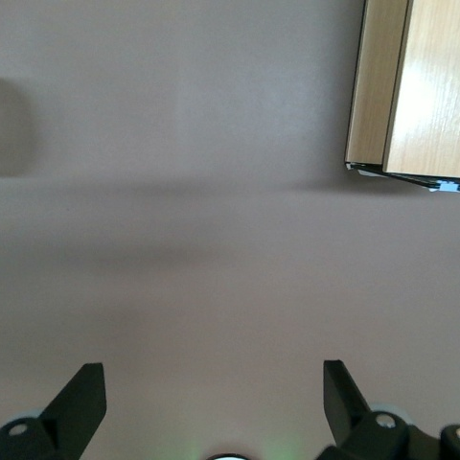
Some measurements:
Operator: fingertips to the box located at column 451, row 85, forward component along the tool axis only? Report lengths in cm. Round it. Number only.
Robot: 26
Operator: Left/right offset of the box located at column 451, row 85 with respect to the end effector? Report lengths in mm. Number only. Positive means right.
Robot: 232
